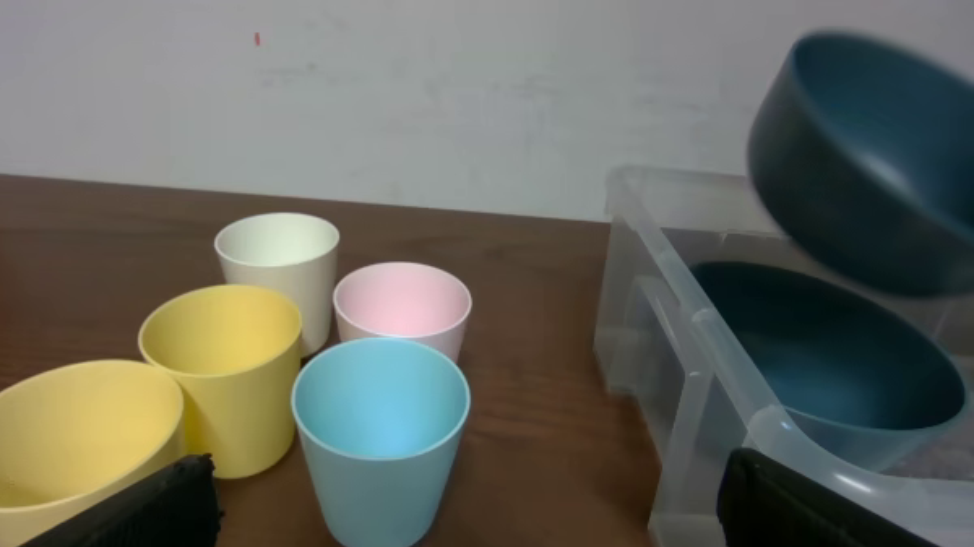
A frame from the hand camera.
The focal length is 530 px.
- distance left right from fingers to the container at (698, 351)? No need to be exact.
- Right 0.11 m
- How far must the arm move sideways so the gripper is aligned with the pink cup at (398, 299)? No need to be exact.
- Left 0.04 m
- Must the jaws be moved left so they line up with the yellow cup at (218, 338)?
- Yes
- How far is the blue cup at (380, 391) laterally from where the fingertips are? No need to be exact.
- Left 0.04 m
- how far ahead of the gripper tips is the blue cup at (380, 391) along its axis
No need to be exact.
- 0.16 m
